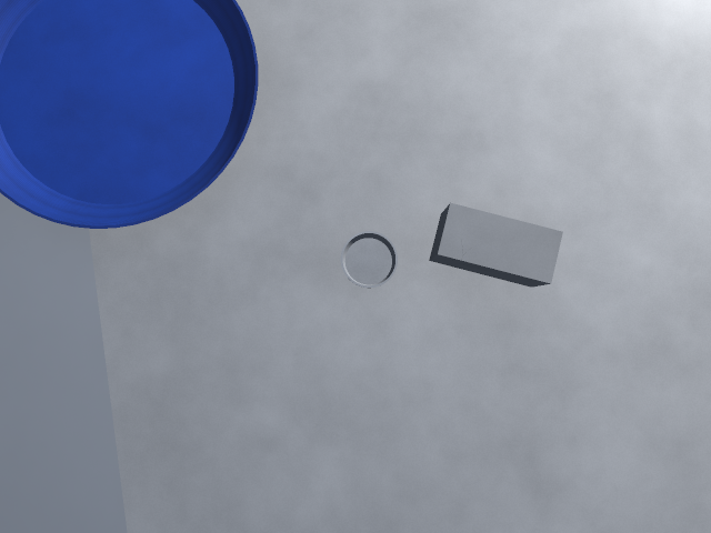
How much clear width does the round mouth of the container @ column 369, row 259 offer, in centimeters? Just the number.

3.2

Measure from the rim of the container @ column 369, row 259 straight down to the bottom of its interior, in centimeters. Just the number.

1.1

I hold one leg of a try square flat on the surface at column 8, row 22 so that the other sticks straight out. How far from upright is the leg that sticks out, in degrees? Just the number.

35

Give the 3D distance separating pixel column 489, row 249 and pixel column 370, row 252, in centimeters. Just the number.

7.3

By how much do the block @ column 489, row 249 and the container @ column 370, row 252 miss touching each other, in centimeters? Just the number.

2.1

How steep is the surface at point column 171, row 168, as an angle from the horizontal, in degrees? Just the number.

0

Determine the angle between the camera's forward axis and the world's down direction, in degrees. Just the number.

5

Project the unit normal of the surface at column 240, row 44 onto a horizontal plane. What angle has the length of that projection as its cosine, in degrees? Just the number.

51

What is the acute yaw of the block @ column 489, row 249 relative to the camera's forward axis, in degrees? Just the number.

79

